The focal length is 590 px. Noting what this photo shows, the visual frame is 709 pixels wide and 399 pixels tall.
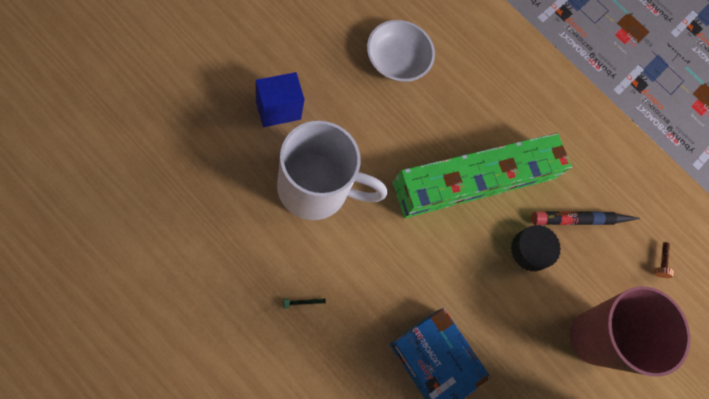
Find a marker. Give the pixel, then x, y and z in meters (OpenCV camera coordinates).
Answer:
(579, 218), at (0.257, 0.021, 0.674)

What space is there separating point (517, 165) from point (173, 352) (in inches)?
16.08

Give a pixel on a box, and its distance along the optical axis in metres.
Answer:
[440,359], 0.589 metres

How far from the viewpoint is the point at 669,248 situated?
2.243 feet

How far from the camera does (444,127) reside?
699 millimetres

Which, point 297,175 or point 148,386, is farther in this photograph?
point 297,175

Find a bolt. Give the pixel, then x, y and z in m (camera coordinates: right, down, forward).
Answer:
[305, 302], at (-0.051, 0.105, 0.606)

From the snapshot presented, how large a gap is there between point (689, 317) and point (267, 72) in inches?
22.03

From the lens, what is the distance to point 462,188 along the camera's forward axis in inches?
24.90

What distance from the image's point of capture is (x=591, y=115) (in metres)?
0.736

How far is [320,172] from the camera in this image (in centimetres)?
65.3

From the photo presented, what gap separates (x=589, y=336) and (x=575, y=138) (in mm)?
249

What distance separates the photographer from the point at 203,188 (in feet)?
2.070

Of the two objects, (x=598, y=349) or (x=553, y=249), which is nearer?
(x=598, y=349)

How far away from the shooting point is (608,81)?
1502 mm

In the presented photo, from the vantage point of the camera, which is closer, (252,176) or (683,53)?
(252,176)

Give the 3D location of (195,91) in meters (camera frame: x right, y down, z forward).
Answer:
(-0.179, -0.121, 0.662)

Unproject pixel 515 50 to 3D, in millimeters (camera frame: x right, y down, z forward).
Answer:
(204, -189, 747)

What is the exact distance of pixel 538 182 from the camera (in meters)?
0.689

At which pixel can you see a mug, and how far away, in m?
(321, 170), 0.654 m

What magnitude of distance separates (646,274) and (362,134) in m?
0.367
